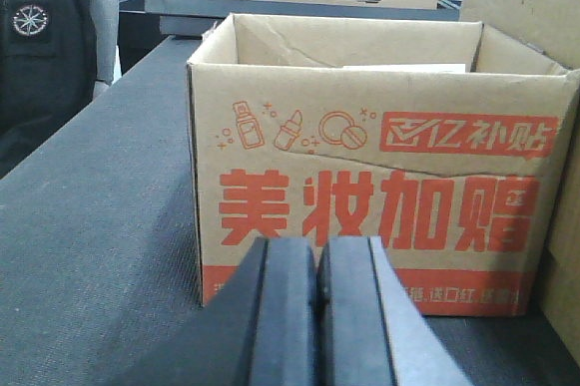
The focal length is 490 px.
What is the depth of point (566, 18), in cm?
30.0
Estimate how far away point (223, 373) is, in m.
0.065
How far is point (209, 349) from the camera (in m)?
0.070
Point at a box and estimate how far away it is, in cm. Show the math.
Position in the image: (437, 162)
Edge pixels: (192, 159), (560, 172)
Size in the image = sqrt((560 - 192)^2 + (172 - 159)^2) = 368 px
Real size: about 21.2 cm
Distance from the camera = focal length * real size / size in the image = 490 * 21.2 / 368 = 28.2 cm
